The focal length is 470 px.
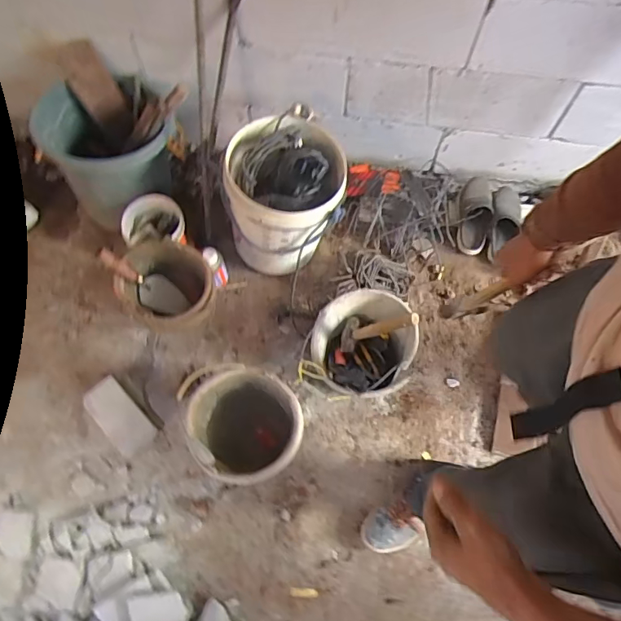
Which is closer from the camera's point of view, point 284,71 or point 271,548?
point 271,548

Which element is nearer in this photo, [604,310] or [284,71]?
[604,310]

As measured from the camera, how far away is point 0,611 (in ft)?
3.74

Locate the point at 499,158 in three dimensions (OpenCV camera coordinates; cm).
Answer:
(60.5, -48.7, 151.4)

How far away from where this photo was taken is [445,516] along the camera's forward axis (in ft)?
1.55

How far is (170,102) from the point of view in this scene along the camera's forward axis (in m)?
1.24

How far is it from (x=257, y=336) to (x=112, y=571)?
0.69 meters

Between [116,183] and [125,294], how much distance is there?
1.018ft

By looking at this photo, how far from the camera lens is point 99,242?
1555mm

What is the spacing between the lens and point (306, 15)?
1.13 m

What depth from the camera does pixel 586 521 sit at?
0.45 meters

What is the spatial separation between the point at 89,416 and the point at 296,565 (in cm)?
68.6

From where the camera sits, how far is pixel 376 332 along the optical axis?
1250 mm

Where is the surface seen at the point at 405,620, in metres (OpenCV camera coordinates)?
(0.226, 0.737, 1.122)

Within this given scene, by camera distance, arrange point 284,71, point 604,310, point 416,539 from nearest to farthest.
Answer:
point 604,310 → point 416,539 → point 284,71

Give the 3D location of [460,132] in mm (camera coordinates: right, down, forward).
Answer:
(458, -545, 1446)

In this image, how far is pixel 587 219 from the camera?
1.663ft

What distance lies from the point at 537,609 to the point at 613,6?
1.22 meters

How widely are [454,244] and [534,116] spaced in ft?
1.38

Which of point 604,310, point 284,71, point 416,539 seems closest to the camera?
point 604,310

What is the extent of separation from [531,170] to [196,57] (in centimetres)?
108.9

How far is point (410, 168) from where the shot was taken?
161.1cm
